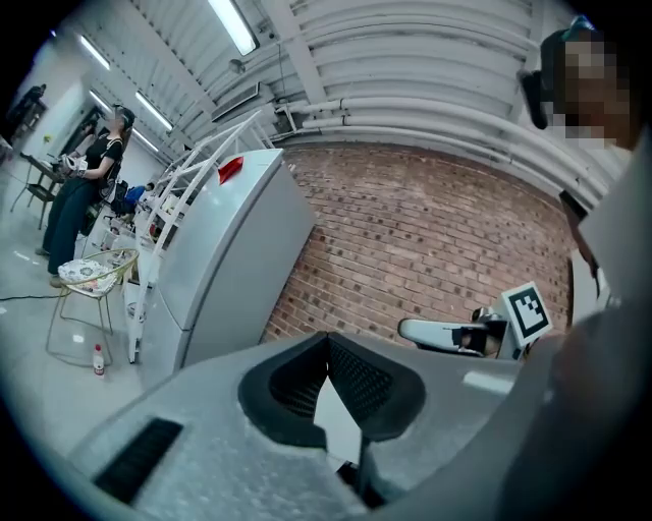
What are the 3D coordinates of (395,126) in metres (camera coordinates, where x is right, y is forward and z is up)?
(0.632, 1.065, 1.189)

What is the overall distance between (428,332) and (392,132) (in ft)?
5.404

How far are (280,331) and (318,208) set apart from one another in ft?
3.200

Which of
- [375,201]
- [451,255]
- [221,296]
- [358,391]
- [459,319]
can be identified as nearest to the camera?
[358,391]

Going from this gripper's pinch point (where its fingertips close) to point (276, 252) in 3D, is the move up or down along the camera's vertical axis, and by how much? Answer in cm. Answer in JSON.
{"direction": "up", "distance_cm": 8.3}

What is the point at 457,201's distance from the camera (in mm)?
895

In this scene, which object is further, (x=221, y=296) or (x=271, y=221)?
(x=271, y=221)

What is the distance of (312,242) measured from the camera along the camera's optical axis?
3.681ft

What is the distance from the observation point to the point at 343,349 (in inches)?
3.32

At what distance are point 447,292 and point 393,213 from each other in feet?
2.056

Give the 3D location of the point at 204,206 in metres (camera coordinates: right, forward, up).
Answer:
(-0.609, 0.634, 0.262)

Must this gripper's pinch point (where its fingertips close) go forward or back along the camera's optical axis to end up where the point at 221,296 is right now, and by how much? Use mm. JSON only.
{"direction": "forward", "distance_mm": 462}

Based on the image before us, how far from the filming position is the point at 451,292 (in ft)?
2.419

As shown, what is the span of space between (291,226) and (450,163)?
4.855 feet

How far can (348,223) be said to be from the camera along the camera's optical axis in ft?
3.573

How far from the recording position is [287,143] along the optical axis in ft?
6.040

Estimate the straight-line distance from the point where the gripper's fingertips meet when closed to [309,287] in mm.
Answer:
917

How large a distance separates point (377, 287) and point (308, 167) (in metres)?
1.373

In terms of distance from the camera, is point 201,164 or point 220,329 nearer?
point 220,329

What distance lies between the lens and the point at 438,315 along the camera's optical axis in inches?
28.35

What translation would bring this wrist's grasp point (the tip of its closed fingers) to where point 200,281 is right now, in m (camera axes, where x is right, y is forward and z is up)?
(-0.465, 0.358, -0.032)

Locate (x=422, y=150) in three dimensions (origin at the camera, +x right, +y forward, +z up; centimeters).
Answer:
(92.6, 115.3, 104.0)

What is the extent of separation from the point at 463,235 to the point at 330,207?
0.982 meters

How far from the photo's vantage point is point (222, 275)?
1.817 ft

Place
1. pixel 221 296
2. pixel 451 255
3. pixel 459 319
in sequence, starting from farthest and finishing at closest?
pixel 451 255, pixel 459 319, pixel 221 296

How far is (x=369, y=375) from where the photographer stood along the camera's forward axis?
0.213ft

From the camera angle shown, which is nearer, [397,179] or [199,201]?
[199,201]
